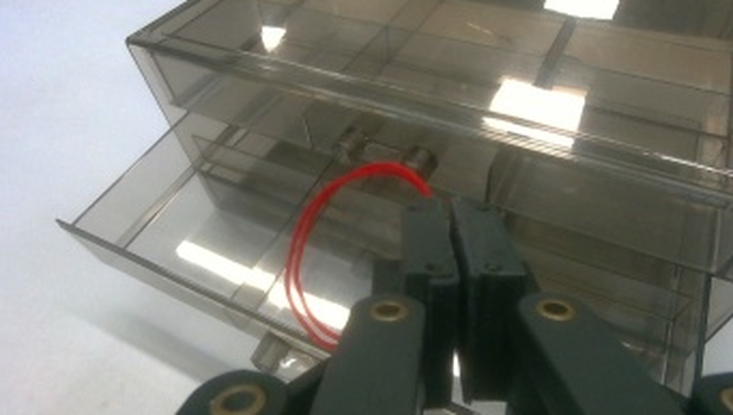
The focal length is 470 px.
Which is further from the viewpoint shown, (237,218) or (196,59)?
(237,218)

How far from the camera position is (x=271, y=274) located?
0.238 m

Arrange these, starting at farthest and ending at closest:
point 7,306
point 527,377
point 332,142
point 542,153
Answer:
point 7,306, point 332,142, point 542,153, point 527,377

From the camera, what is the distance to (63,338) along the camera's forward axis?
0.230 m

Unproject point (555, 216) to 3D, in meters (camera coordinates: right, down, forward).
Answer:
(0.060, 0.003, 0.145)

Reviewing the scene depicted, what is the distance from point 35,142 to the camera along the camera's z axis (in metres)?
0.326

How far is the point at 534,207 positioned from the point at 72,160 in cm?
29.3

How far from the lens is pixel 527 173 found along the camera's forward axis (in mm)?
138

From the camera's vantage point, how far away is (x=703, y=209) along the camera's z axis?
11.7 centimetres

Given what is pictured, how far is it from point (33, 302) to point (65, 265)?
0.022m

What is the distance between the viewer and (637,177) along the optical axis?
117 mm

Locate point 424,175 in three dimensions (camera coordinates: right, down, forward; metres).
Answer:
(0.019, -0.011, 0.154)

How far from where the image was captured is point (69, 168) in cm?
30.6

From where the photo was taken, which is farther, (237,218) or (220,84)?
(237,218)

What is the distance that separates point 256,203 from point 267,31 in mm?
95

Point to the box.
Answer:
(611,82)

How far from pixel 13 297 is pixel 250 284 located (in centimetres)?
12.1

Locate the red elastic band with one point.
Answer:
(306, 256)

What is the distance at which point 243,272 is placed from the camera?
241 millimetres
